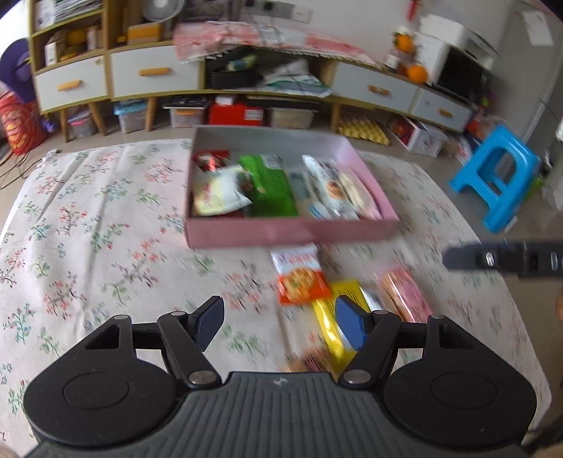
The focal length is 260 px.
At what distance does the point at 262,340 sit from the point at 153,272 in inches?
4.95

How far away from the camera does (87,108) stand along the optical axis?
80.9 centimetres

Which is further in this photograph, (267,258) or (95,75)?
(95,75)

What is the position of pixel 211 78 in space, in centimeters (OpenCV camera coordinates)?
(-26.2, -62.4, 85.4)

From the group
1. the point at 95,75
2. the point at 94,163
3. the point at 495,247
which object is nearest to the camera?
the point at 495,247

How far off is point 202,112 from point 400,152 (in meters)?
1.000

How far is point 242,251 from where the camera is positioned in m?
0.277

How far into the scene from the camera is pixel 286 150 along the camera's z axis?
41.0 cm

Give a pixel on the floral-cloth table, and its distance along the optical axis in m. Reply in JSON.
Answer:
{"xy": [106, 226], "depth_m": 0.261}

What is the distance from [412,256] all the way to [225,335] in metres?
0.259

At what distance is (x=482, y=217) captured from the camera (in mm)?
1028

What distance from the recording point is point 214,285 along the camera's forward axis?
246 millimetres

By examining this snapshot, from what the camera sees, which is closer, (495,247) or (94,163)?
(495,247)

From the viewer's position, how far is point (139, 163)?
33.7 cm

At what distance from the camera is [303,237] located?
28.8 cm

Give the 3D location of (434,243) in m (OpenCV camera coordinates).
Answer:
(0.235, 0.007, 0.348)

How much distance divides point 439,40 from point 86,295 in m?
1.498

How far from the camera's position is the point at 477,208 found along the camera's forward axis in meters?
1.071
